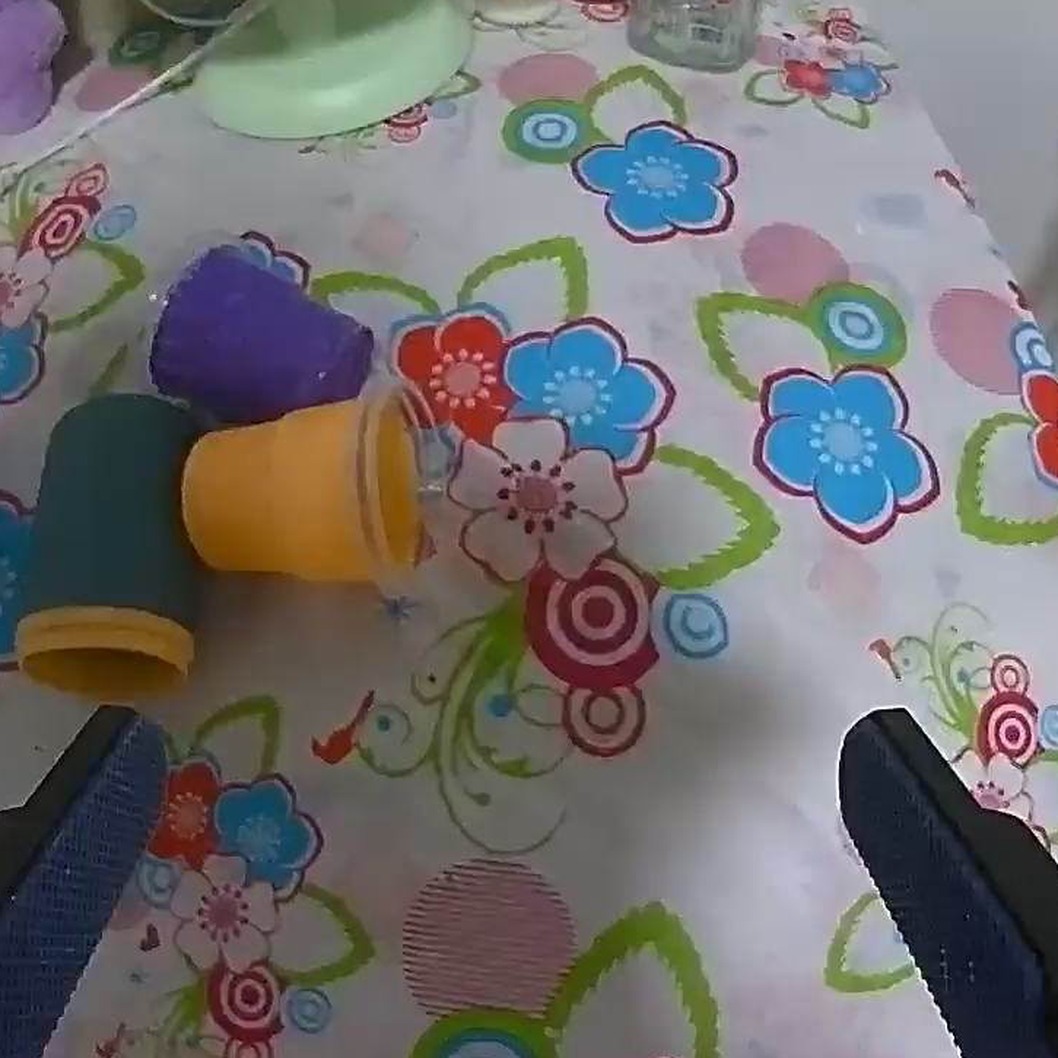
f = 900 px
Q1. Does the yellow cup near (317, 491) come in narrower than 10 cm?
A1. Yes

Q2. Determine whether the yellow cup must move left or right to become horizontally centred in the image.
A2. Right

